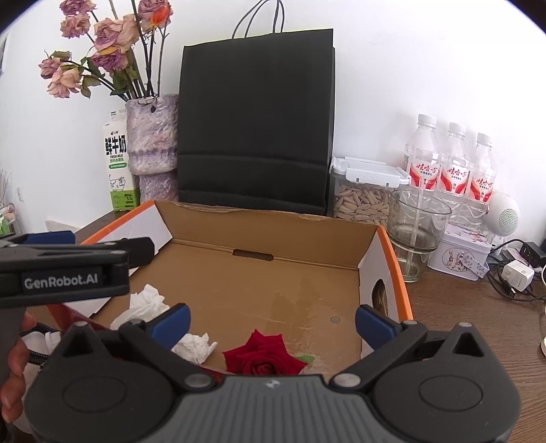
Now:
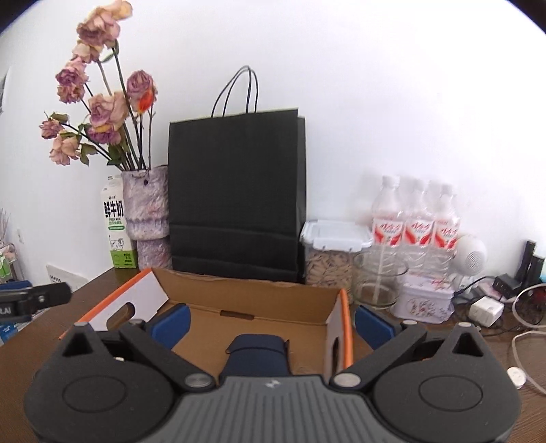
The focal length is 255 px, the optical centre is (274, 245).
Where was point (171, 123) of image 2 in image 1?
[186, 47]
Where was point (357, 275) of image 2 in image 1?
[393, 215]
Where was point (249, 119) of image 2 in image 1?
[276, 39]
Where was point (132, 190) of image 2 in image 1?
[137, 118]
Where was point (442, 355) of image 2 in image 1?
on the gripper
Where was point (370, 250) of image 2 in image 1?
[407, 190]
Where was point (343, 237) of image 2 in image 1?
[378, 171]
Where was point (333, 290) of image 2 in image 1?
[370, 226]
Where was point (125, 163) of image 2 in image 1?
[131, 92]
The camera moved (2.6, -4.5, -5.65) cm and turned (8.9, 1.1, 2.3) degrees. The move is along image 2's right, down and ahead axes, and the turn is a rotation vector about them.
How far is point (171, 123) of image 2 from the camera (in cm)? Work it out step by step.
In image 1: (186, 47)
Lens distortion: too large to triangulate
Estimated depth ≈ 40.5 cm
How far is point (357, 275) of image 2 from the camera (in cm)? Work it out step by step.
In image 1: (393, 215)
Lens distortion: too large to triangulate
Estimated depth ≈ 38.1 cm
